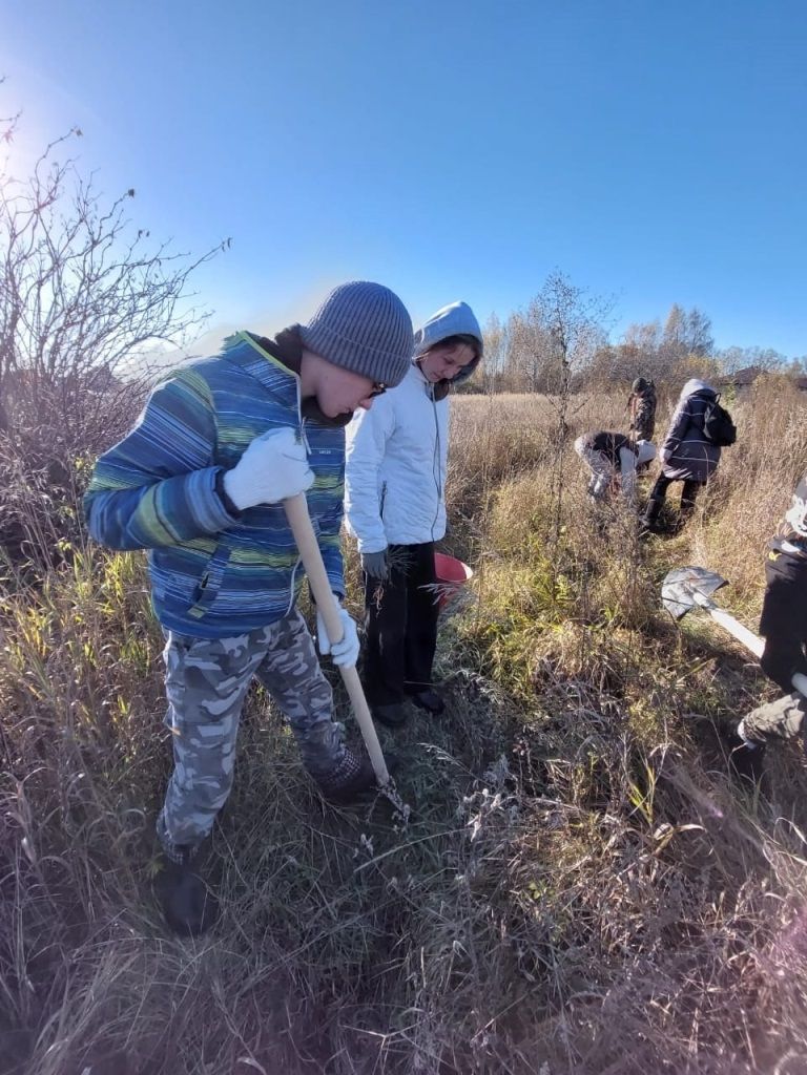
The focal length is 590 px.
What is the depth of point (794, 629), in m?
1.678
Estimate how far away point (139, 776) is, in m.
1.586
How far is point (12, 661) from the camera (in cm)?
157.1
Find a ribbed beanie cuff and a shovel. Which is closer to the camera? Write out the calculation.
Ribbed beanie cuff: pixel (363, 331), depth: about 118.9 cm
Shovel: pixel (332, 624), depth: about 148.2 cm
Comparison: 118.9 < 148.2
Closer to the camera: ribbed beanie cuff
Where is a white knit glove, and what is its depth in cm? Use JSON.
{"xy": [269, 470], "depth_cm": 109.8}
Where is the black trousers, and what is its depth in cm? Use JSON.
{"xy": [400, 625], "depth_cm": 209.4}
